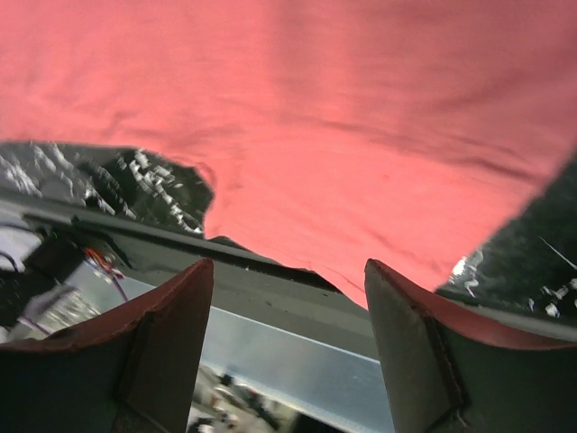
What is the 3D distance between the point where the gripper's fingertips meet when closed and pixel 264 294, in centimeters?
25.1

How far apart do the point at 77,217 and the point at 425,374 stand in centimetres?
49.5

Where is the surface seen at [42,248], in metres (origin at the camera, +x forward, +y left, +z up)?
(0.483, 0.345, -0.039)

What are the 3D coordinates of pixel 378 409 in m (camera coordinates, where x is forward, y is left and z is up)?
(0.529, -0.130, -0.285)

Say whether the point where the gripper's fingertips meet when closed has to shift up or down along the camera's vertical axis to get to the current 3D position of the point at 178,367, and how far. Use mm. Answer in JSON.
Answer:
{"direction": "down", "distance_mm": 24}

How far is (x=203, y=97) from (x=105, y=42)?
68mm

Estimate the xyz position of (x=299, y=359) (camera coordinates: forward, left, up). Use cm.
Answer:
(50.5, -1.1, -20.0)

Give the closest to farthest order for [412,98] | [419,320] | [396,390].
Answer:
[419,320] → [396,390] → [412,98]

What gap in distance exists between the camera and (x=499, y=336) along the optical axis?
6.8 cm

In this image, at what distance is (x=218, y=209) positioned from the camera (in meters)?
0.293

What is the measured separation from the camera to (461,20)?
13.2 cm

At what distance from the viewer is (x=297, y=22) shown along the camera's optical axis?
15.7 centimetres

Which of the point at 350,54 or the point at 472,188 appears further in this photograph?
the point at 472,188

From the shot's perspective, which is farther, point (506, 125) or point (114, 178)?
point (114, 178)

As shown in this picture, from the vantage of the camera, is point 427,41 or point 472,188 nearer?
point 427,41

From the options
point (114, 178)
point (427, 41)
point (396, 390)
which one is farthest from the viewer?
point (114, 178)

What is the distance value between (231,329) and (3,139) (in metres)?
0.369

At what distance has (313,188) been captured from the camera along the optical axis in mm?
231

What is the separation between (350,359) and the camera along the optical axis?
0.425m

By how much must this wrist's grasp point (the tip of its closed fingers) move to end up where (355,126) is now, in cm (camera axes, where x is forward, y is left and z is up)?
(3.4, -3.5, 6.8)

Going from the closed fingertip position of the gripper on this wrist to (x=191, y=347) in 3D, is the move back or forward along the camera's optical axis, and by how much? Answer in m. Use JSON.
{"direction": "back", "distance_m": 0.033}

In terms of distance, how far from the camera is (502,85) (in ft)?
0.467

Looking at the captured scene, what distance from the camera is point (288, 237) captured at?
287 mm

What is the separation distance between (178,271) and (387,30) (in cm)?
38.2

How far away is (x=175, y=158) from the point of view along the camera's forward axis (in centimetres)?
26.8

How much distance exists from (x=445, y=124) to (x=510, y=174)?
0.041 metres

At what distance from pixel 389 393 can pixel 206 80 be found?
0.596 ft
